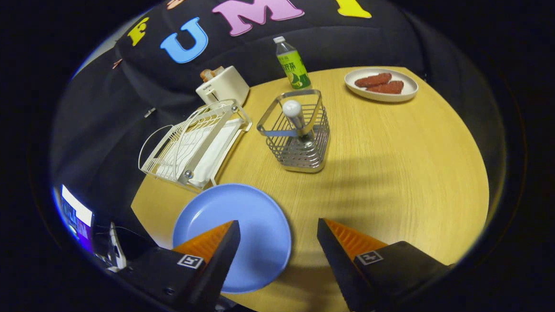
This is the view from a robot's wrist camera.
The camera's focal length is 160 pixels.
Q1. How far from the surface at column 387, row 187 is the white plate at column 380, row 85 (inches)? Just the number.
A1. 12.2

Q2. How far from the blue plate at column 257, row 238 is the spoon at column 295, row 116 (inches)? Just the number.
A2. 7.3

Q3. How far from the cream toaster at column 223, row 85 is the white dish rack at column 194, row 143 (inches)? Just the number.
A3. 9.5

Q4. How far from the green bottle at column 292, row 64 is the surface at column 402, row 119 (inches)? Just the number.
A4. 12.3

